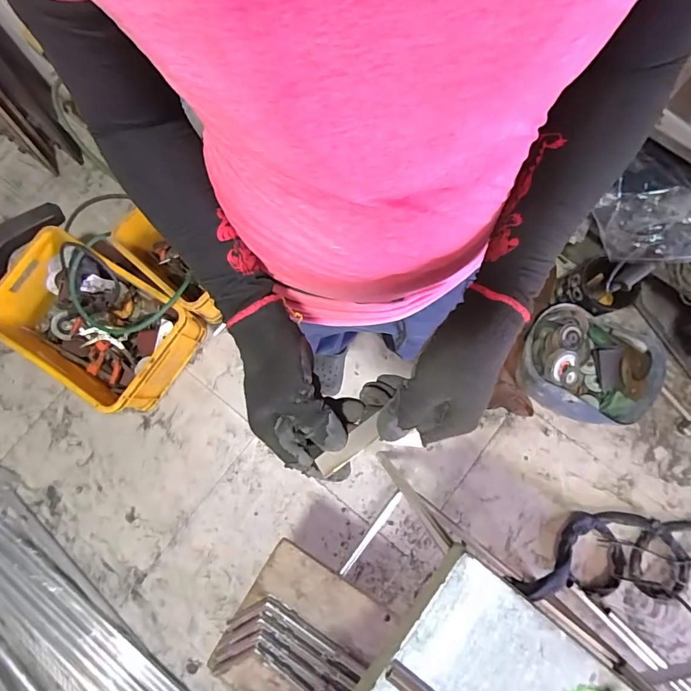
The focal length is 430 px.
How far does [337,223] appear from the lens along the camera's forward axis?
339 millimetres

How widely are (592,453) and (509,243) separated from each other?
1.33 meters

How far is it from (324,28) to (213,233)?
0.24 m

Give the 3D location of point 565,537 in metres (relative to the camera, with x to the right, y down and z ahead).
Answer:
(0.577, 0.504, 1.203)

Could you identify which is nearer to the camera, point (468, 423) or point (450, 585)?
point (468, 423)

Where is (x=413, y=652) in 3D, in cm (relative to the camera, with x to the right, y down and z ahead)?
(7.5, 35.3, 51.8)

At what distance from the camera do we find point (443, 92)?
233mm

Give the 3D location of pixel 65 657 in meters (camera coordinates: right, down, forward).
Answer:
(-0.901, 0.992, 1.355)

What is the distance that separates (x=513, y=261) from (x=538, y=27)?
19.6 centimetres

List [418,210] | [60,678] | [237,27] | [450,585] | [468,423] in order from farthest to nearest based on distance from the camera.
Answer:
[60,678], [450,585], [468,423], [418,210], [237,27]

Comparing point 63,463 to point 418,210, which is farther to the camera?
point 63,463

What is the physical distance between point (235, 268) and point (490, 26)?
0.28 meters

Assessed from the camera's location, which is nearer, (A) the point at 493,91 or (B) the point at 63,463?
(A) the point at 493,91

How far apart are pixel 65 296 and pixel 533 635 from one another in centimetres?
149.8

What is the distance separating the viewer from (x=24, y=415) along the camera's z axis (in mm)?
1406

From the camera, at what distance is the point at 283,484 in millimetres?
1404

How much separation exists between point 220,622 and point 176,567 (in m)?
0.21

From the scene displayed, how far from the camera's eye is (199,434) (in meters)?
1.42

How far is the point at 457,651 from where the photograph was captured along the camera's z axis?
52.5 cm

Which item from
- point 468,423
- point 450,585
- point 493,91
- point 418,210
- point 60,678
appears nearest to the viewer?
point 493,91

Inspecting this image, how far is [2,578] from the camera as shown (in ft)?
4.58

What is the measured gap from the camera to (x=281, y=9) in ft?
0.60

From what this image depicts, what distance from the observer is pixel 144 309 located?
138.7cm
